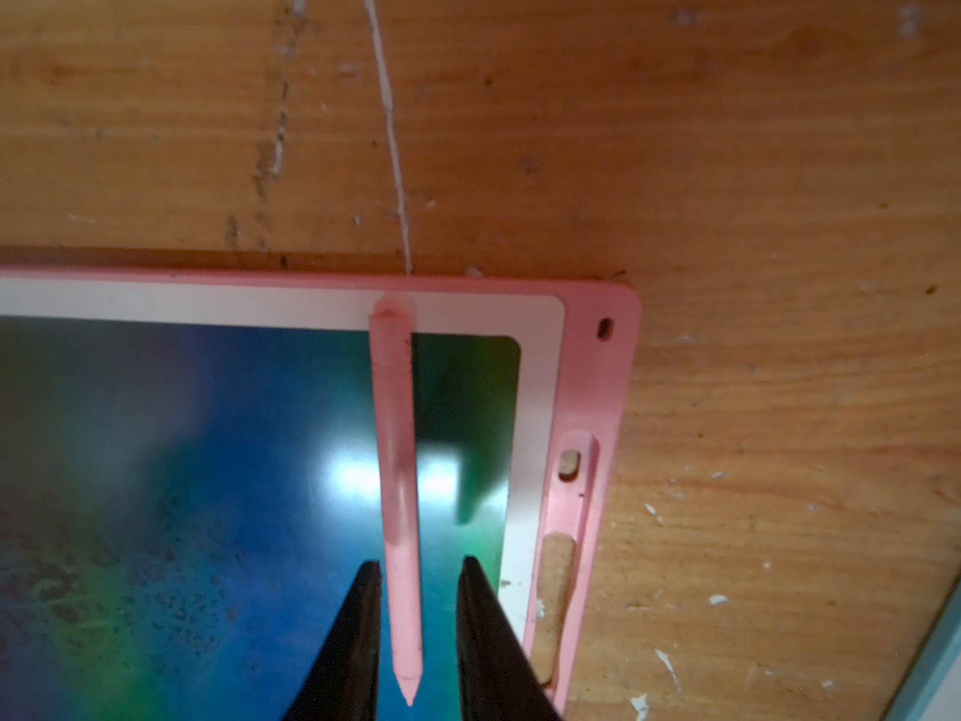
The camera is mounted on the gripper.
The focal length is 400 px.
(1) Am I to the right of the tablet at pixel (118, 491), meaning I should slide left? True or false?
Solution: true
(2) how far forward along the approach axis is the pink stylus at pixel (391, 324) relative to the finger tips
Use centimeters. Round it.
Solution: approx. 2 centimeters
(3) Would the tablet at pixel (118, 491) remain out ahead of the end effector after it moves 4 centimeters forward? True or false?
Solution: false
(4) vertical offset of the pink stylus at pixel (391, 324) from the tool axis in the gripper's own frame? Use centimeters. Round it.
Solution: 5 centimeters up
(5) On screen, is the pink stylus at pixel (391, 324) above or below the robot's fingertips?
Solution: above
